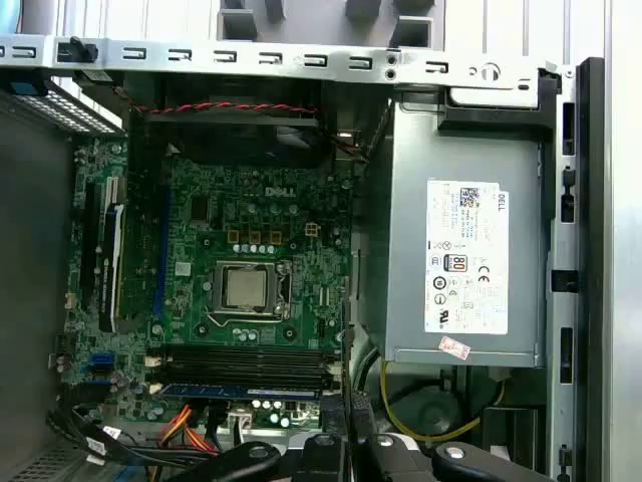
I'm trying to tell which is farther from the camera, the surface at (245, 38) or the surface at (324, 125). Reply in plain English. The surface at (245, 38) lies farther out.
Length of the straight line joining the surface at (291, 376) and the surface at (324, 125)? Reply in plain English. Straight line: 20.9 centimeters.
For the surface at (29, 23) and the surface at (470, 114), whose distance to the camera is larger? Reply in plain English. I think the surface at (29, 23).
